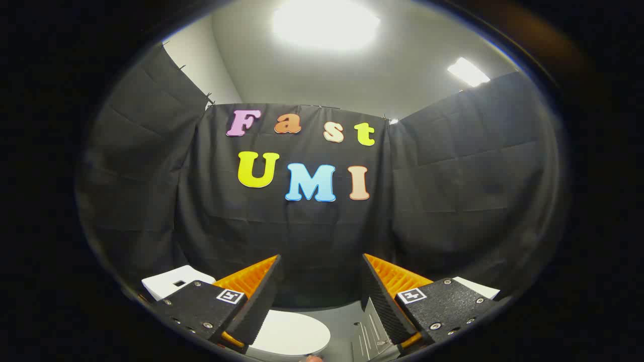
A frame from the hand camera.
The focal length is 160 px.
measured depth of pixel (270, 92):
8 ft
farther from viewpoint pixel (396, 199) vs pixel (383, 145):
pixel (383, 145)
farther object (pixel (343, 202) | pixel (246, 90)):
pixel (246, 90)
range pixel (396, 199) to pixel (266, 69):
10 ft
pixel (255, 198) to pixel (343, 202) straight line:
2 ft
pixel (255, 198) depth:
4 ft
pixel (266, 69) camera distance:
6 ft
